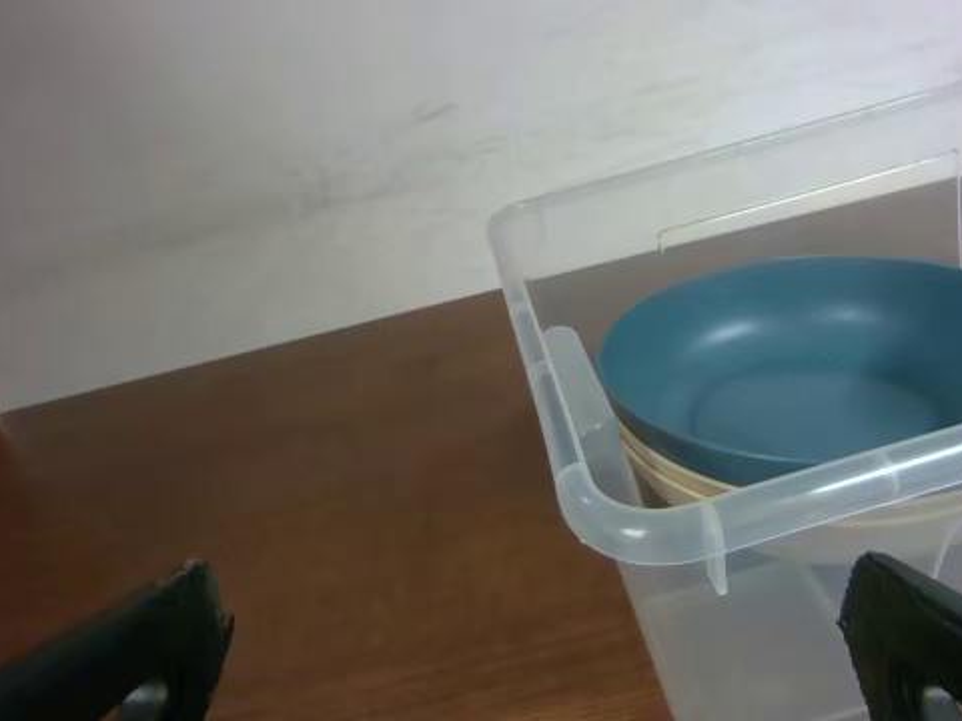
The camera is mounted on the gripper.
Q1. I need the approach-axis distance from the fingertips to the bowl located at 794,361. [cm] No need to be exact.
A1. ~26 centimeters

Q2. Where does the bowl located at 794,361 sit, left or right, with respect to the gripper?
A2. Right

